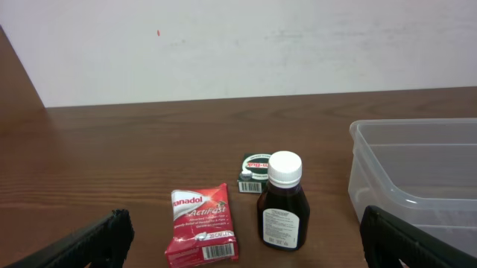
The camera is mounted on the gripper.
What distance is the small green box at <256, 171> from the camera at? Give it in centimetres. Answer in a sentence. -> From where the picture was taken, the small green box at <256, 171> is about 33.1 centimetres away.
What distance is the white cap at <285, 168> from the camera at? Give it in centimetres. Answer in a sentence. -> From where the picture was taken, the white cap at <285, 168> is about 20.7 centimetres away.
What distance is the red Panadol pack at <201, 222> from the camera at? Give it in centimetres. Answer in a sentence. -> From where the picture was taken, the red Panadol pack at <201, 222> is about 25.1 centimetres away.
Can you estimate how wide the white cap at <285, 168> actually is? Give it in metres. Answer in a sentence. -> The width across the white cap at <285, 168> works out to 0.029 metres.
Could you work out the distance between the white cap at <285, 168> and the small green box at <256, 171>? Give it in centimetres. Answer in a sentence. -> The 3D distance between the white cap at <285, 168> and the small green box at <256, 171> comes to 12.7 centimetres.
